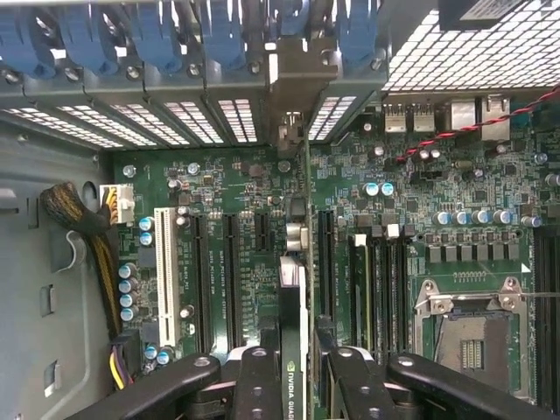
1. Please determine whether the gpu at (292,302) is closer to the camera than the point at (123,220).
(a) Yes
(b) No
a
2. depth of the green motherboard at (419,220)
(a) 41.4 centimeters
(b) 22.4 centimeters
b
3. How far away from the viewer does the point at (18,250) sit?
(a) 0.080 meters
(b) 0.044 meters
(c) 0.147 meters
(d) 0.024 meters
c
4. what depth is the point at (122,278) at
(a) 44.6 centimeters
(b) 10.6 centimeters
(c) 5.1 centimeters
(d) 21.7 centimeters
d
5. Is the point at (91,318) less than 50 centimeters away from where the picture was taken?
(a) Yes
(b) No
a
